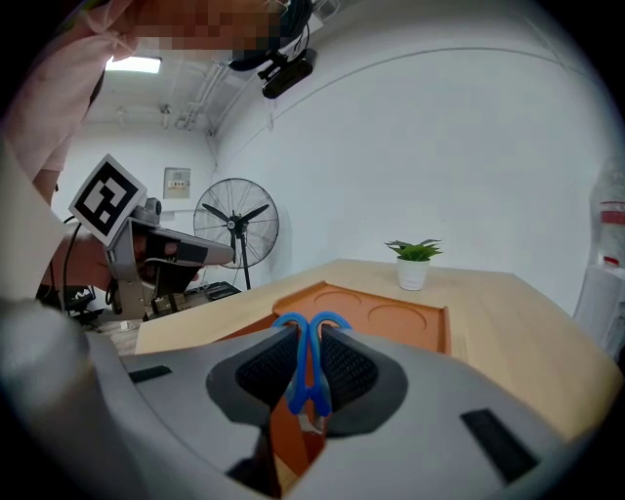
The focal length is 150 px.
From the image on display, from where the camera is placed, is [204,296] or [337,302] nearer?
[337,302]

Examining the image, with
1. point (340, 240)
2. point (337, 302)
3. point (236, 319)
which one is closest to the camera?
point (337, 302)

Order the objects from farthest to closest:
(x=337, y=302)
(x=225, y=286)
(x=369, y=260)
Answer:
1. (x=225, y=286)
2. (x=369, y=260)
3. (x=337, y=302)

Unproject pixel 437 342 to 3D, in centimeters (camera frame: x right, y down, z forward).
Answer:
(14.0, 10.1, 12.1)

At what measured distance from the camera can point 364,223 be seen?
81.6 cm

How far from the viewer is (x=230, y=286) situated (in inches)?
89.80

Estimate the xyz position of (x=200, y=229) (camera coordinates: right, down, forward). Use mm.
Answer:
(-933, -185, 1060)

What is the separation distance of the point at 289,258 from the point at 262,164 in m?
0.98

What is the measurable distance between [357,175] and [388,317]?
0.83 m

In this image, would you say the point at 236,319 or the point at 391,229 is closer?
the point at 236,319

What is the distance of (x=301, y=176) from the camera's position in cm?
104.2

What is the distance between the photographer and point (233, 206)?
1102 mm

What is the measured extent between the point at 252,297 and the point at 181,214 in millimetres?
2505

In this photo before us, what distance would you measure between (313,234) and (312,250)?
0.12 meters

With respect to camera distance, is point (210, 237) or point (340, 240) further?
point (210, 237)

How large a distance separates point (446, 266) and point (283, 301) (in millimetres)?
777

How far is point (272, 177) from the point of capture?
123.6 centimetres

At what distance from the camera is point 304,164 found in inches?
39.85

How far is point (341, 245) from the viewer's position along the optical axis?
3.061ft

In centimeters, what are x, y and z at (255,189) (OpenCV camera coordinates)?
(-44.9, -49.0, 107.3)

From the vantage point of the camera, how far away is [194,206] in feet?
6.55

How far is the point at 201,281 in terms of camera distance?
7.220ft

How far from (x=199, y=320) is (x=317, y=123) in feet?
4.25
